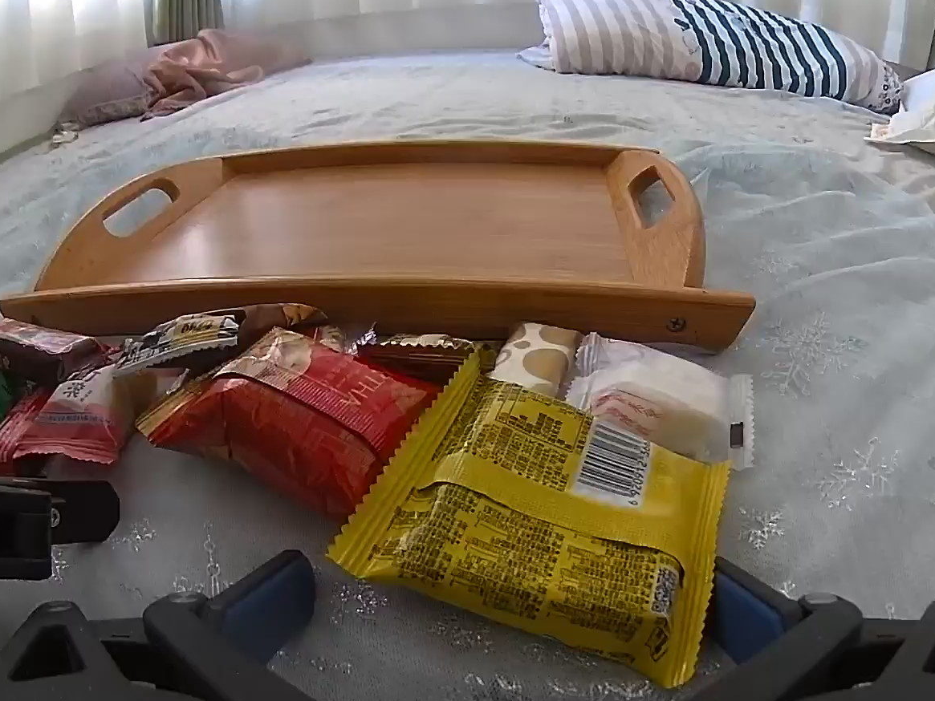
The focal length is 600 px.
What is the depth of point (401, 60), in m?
1.260
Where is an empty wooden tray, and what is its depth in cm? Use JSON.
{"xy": [381, 229], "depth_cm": 31.7}
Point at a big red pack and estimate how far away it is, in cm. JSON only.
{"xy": [301, 414], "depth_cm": 15.2}
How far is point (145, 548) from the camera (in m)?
0.151
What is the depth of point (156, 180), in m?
0.357
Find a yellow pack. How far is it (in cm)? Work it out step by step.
Position in the image: (550, 510)
Endpoints: (389, 463), (711, 580)
Apparent span = √((711 - 389)² + (580 - 463)²) = 343 px
Physical span ≈ 8.4 cm
Depth = focal length × physical span / apparent span = 600 × 8.4 / 343 = 14.7 cm
